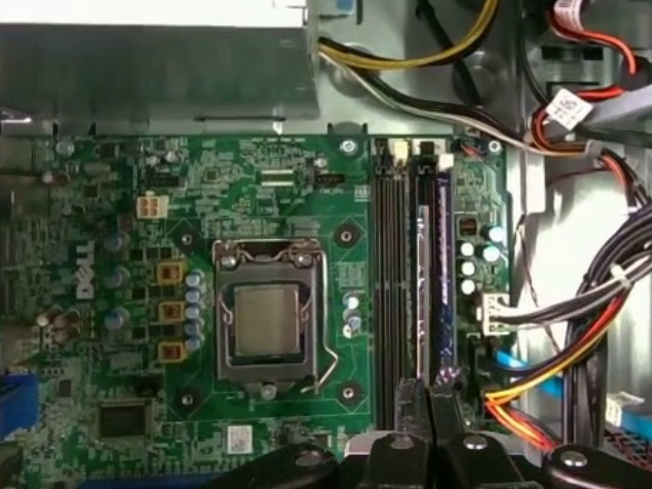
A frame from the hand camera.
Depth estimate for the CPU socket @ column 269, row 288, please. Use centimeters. Approximately 26.6 cm.
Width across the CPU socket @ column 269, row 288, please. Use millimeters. Around 48 mm, I'd say.
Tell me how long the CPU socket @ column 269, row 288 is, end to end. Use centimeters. 6.7 cm.
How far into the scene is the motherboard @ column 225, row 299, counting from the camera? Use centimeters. 26.3 cm, roughly.
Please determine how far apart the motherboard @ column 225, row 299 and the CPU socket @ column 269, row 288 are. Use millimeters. approx 21 mm
